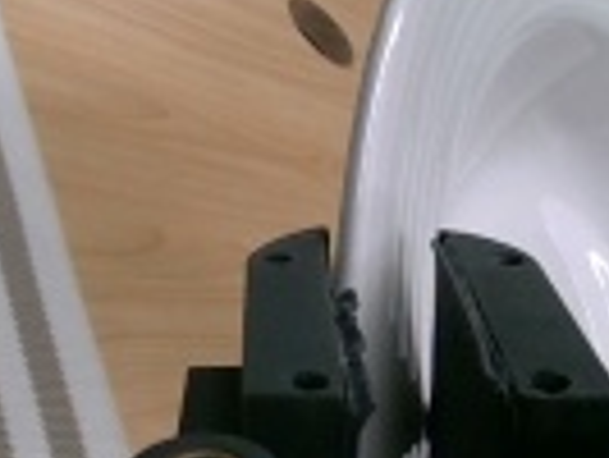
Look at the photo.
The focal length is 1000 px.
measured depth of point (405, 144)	13.0 cm
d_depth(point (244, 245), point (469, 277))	28.0 cm
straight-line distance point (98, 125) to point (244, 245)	7.0 cm
